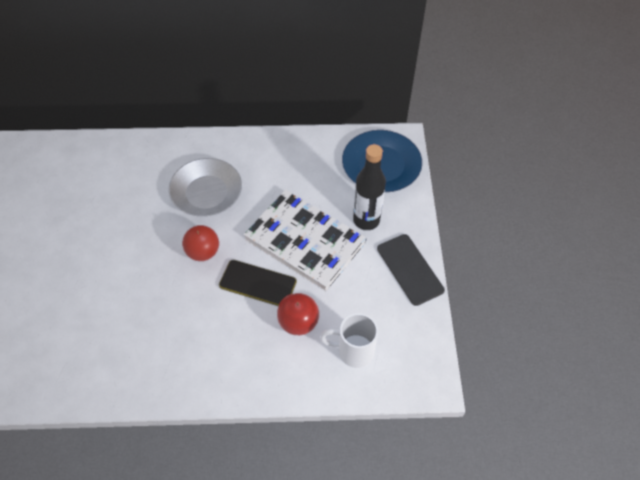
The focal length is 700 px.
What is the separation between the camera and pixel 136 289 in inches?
56.04

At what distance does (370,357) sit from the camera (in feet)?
4.322

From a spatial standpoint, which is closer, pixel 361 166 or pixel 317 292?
pixel 317 292

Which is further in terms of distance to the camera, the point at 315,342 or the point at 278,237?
the point at 278,237

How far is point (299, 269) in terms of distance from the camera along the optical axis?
1426mm

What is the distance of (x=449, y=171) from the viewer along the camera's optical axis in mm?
2638

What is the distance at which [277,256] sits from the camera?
1.450m

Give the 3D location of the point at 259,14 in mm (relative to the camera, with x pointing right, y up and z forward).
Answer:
(-144, 535, 1656)

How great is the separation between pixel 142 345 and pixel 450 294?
1269mm

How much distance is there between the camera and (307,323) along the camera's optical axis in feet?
4.330

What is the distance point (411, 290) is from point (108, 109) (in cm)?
101.8

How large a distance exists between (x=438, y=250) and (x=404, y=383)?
310mm

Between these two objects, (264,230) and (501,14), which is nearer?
(264,230)

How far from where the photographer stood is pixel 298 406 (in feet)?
4.244

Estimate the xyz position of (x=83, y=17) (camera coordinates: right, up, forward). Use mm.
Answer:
(-558, 525, 1647)

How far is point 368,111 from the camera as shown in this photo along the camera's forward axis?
1.948 metres

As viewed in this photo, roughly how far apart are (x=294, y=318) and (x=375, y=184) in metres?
0.309
